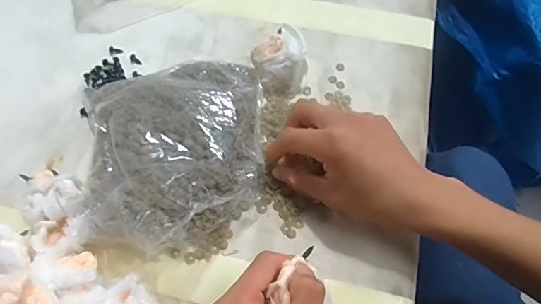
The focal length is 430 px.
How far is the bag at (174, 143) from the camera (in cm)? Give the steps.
Edge pixels: (176, 65), (175, 248)
True span ≈ 17.3 cm
Span in the image = √((176 - 175)² + (248 - 65)²) = 183 px
Depth = focal length × true span / span in the image = 430 × 17.3 / 183 = 40.7 cm
